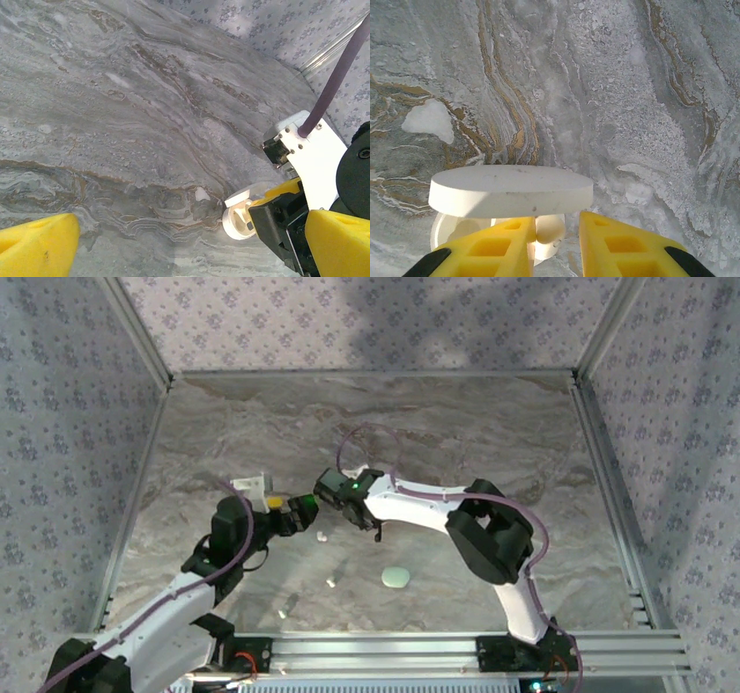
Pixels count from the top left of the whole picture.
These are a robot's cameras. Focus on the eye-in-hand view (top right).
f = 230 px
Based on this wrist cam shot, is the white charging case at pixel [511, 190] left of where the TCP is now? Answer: yes
